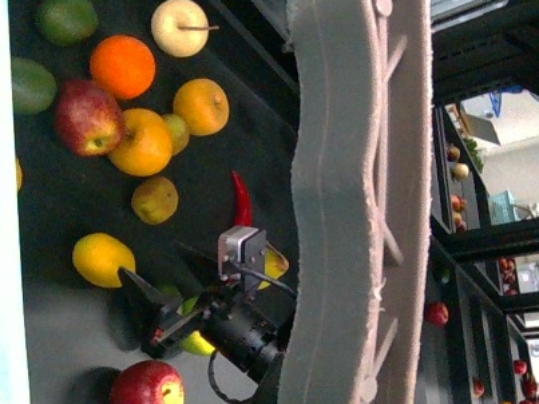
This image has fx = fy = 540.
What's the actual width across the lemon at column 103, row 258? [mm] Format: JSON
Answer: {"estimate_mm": 61}
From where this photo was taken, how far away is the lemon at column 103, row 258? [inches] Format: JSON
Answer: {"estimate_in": 22.8}
